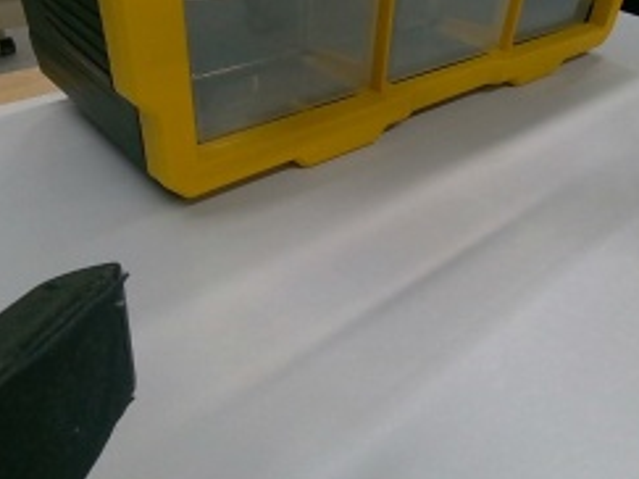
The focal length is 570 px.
In the actual world, the spot at column 543, row 159 is how far from the spot at column 308, row 130?
Options: 64 millimeters | 135 millimeters
-> 135 millimeters
In the actual world, the spot at column 48, row 6 is how far from the spot at column 245, row 219?
Options: 259 millimeters | 146 millimeters | 82 millimeters | 46 millimeters
-> 146 millimeters
In the actual world, the spot at column 206, row 201 is how far from the spot at column 485, row 464?
Options: 84 millimeters | 170 millimeters
-> 170 millimeters
I need to know: is the spot at column 543, row 159 nearer the camera than the spot at column 245, row 219 is?
Options: No | Yes
-> No
Say the depth of the spot at column 206, row 201.
Options: 136 millimeters | 273 millimeters
-> 273 millimeters
